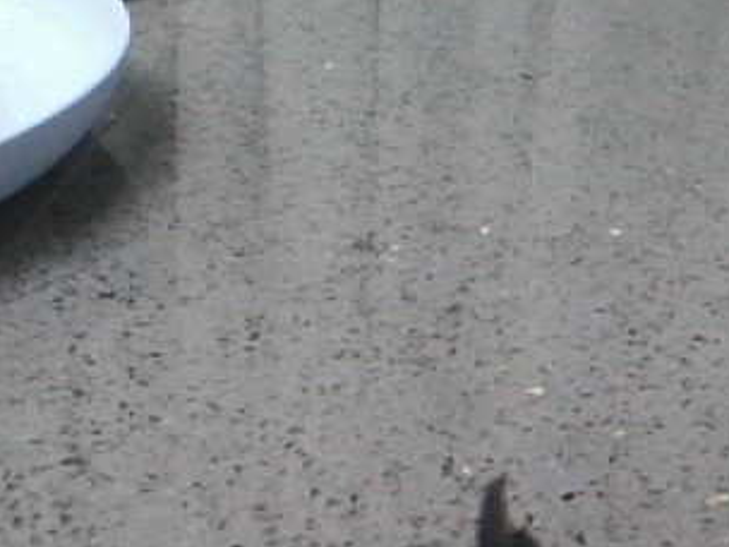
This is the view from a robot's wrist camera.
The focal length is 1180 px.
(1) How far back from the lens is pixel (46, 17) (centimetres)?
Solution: 38.2 centimetres
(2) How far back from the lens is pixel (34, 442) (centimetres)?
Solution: 23.0 centimetres
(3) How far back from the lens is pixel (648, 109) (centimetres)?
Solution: 38.2 centimetres
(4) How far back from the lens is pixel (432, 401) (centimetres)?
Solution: 24.2 centimetres
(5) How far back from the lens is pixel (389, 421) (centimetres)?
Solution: 23.7 centimetres
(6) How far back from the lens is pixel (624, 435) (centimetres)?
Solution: 23.4 centimetres
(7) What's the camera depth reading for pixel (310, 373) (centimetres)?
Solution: 25.1 centimetres
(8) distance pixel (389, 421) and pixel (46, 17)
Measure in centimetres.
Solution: 20.9 centimetres
